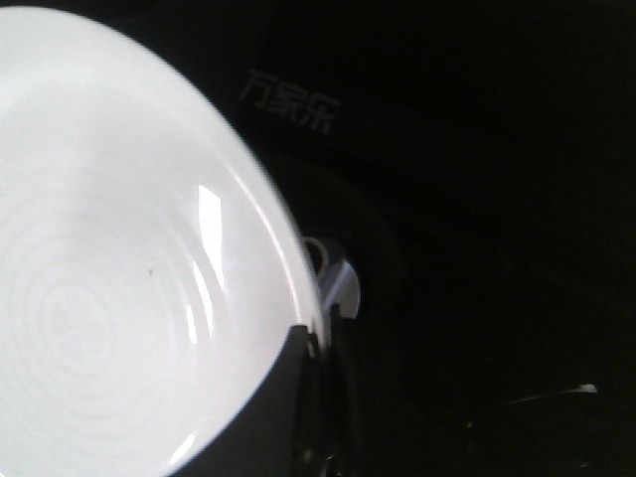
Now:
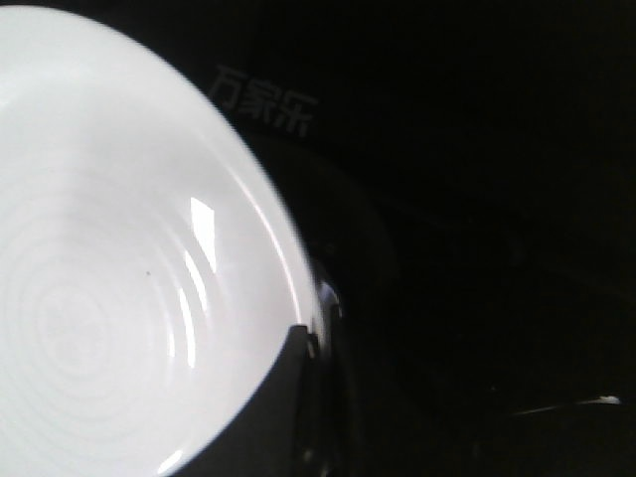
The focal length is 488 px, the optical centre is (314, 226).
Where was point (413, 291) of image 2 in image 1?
[423, 271]
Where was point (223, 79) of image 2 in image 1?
[255, 82]
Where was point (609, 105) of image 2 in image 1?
[598, 110]
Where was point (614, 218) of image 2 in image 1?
[601, 208]
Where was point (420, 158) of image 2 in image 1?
[431, 154]
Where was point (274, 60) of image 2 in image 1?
[302, 65]
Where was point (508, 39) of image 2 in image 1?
[510, 51]
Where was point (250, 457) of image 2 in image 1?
on the gripper
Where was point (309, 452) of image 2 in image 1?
on the gripper
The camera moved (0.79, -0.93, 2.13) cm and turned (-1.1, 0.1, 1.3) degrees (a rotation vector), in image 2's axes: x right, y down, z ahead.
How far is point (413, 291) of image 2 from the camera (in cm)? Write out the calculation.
In image 1: (423, 271)
Lens distortion: small
Corrected for the turn = (423, 271) rotated by (1.1, -0.1, -1.3) degrees = (423, 259)
Disparity in y = 259 - 291 = -32 px
Pixels from centre = 259 - 226 = 33 px
Depth = (focal length * move down - pixels from centre * move ahead) / disparity = (488 * (-0.93) - 33 * 2.13) / (-32) = (-453.84 - 70.29) / (-32) = -524.13 / (-32) = 16.4 cm
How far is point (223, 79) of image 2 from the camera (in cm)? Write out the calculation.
In image 1: (255, 82)
Lens distortion: small
Corrected for the turn = (255, 82) rotated by (1.1, -0.1, -1.3) degrees = (250, 73)
Disparity in x = 250 - 223 = 27 px
Pixels from centre = 250 - 314 = -64 px
Depth = (focal length * move right - pixels from centre * move ahead) / disparity = (488 * 0.79 - (-64) * 2.13) / 27 = (385.52 - (-136.32)) / 27 = 521.84 / 27 = 19.3 cm
